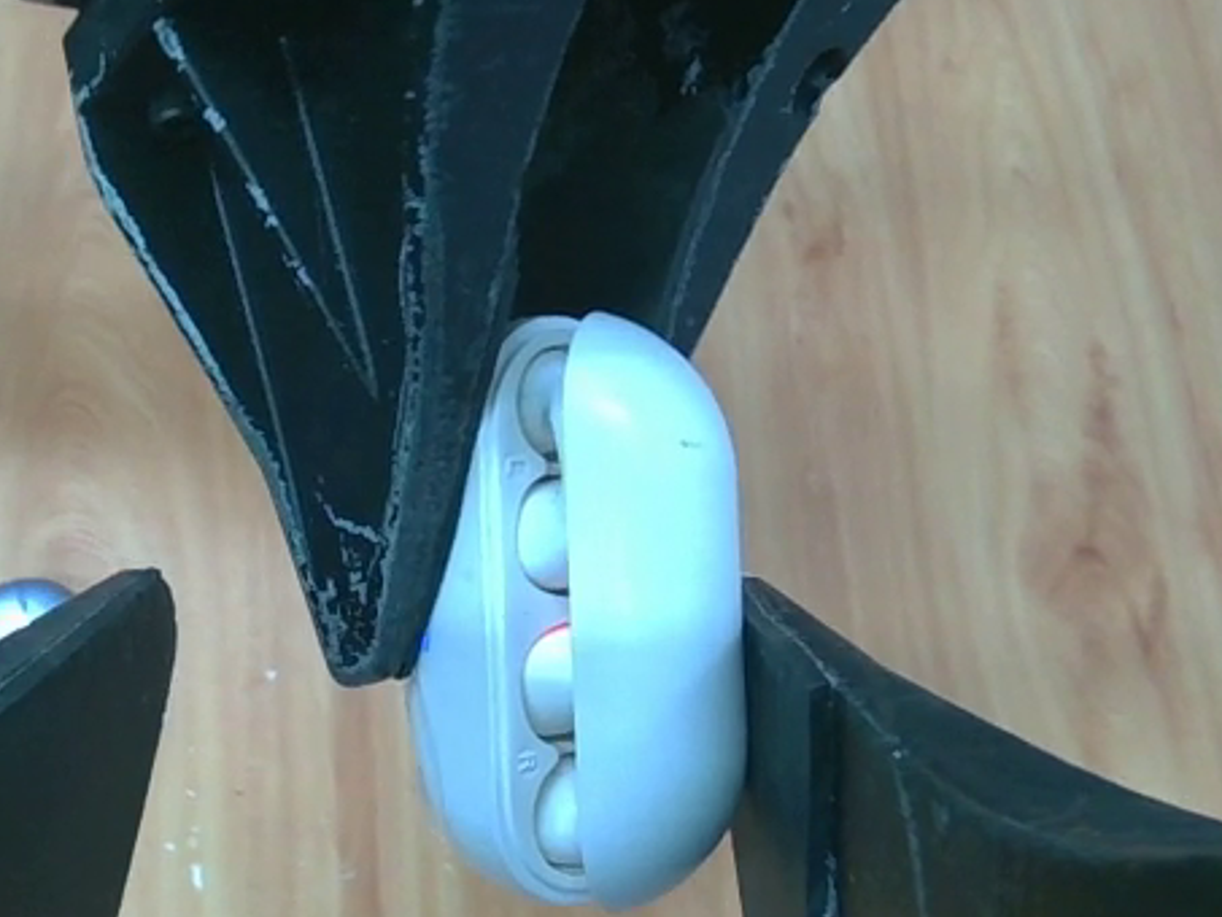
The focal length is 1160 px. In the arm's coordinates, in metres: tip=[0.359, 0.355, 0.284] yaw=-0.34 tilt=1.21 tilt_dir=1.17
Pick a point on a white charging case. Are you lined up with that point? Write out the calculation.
White charging case: pixel (602, 610)
Where the gripper would land if it went straight down: (422, 608)
Offset right in the picture ~ 0.016 m
Offset up in the picture ~ -0.006 m
Picture right, in the arm's axes = (cos(yaw), sin(yaw)) = (cos(-0.34), sin(-0.34)) = (0.943, -0.333)
Picture up, in the arm's axes = (-sin(yaw), cos(yaw)) = (0.333, 0.943)
Move = offset right * picture right + offset up * picture up = 0.016 * (0.943, -0.333) + (-0.006) * (0.333, 0.943) = (0.013, -0.011) m
New position = tip + move = (0.359, 0.355) + (0.013, -0.011) = (0.372, 0.344) m
Distance to move = sqrt(0.013**2 + (-0.011)**2) = 0.017 m
Lined up (within 0.02 m)? 0.017 < 0.02, so yes
